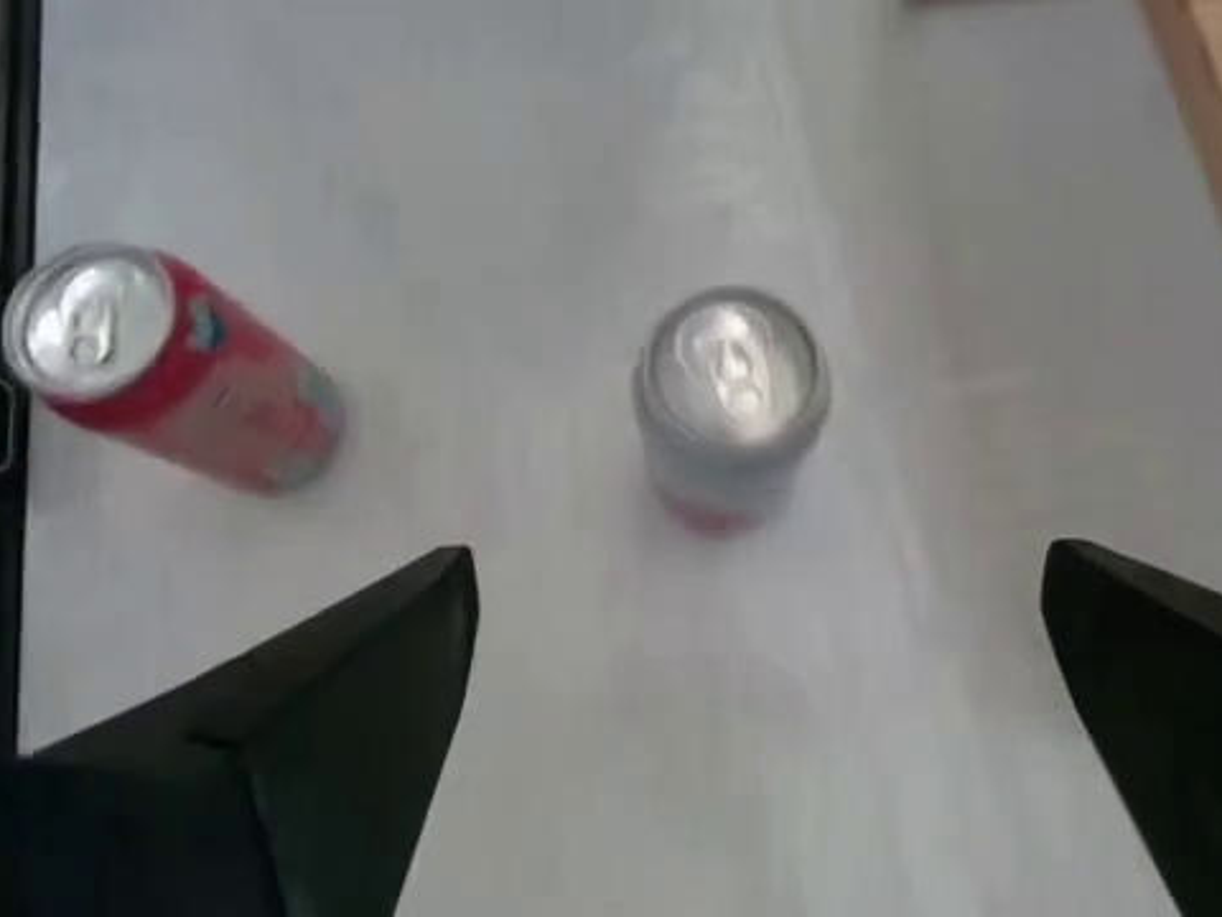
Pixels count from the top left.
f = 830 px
Question: How wide is the red can @ (x=164, y=365) from the gripper's point of view?
Answer: 6.4 centimeters

Question: What's the depth of the red can @ (x=164, y=365) in this frame?
Answer: 26.3 centimeters

Question: Figure out the length of the red can @ (x=164, y=365).
Answer: 12.7 centimeters

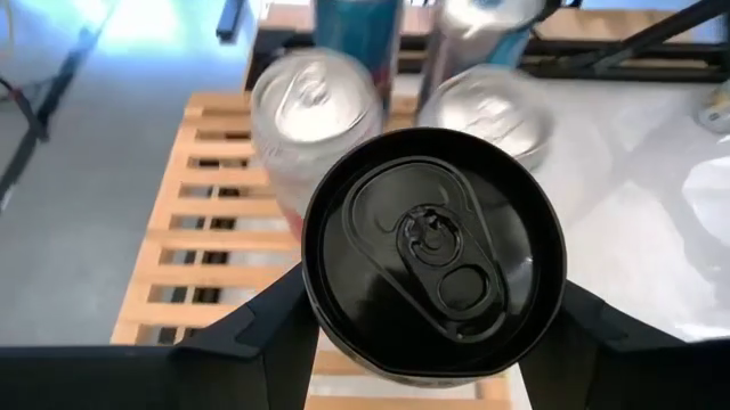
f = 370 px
Question: How wide is the black-topped can @ (x=434, y=268) from the gripper's point of view?
Answer: 5.4 centimeters

Question: What's the depth of the black-topped can @ (x=434, y=268) in this frame?
Answer: 7.4 centimeters

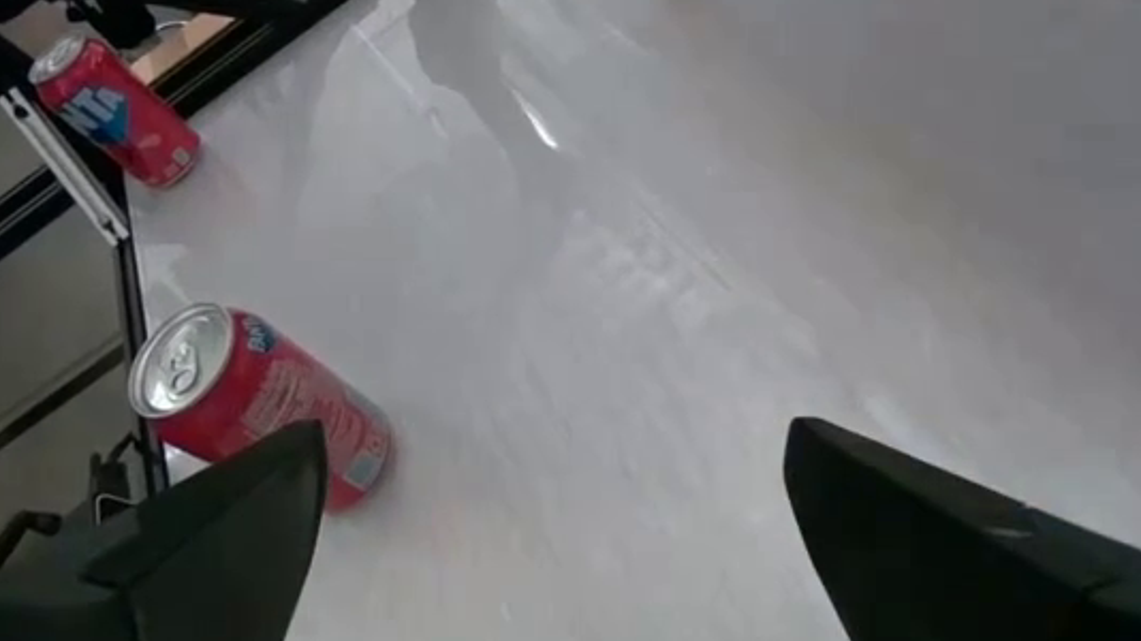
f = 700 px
Question: How wide is the corner can @ (x=116, y=112) from the gripper's point of view?
Answer: 6.3 centimeters

Question: What's the depth of the corner can @ (x=116, y=112) in this frame?
Answer: 54.8 centimeters

